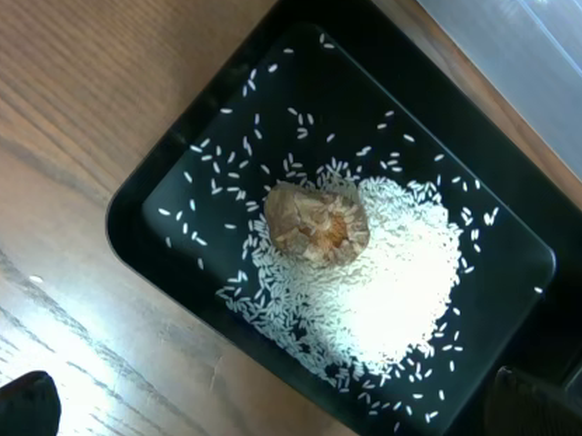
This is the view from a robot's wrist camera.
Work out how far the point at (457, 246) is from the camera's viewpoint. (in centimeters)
~30.5 cm.
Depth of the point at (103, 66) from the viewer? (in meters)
~0.251 m.
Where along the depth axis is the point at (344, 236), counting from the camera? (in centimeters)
~26.7 cm.
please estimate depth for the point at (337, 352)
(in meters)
~0.283 m.
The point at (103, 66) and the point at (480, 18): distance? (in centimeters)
~22.1 cm.
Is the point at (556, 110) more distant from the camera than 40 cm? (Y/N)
N.
